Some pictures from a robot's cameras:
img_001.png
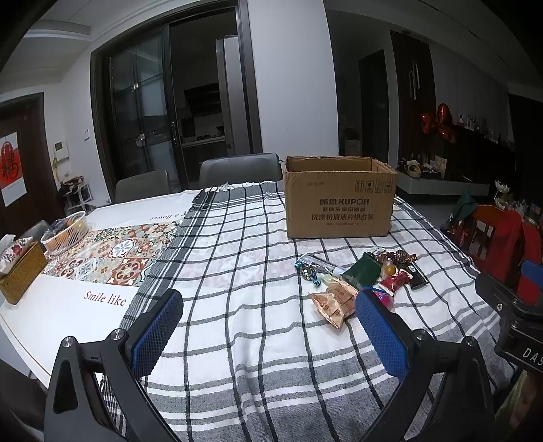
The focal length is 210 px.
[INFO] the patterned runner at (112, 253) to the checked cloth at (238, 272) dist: 399 mm.
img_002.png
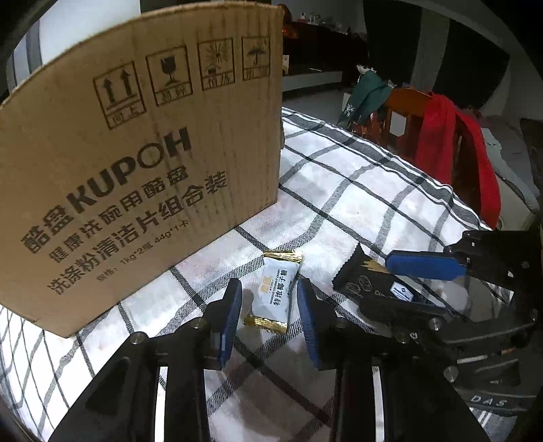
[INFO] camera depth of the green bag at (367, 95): 329 mm.
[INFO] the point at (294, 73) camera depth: 1994 mm.
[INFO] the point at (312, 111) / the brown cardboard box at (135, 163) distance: 2418 mm.
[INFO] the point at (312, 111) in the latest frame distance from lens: 2028 mm.
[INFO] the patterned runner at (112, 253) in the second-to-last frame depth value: 468 mm.
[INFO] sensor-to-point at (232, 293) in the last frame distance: 105 mm.
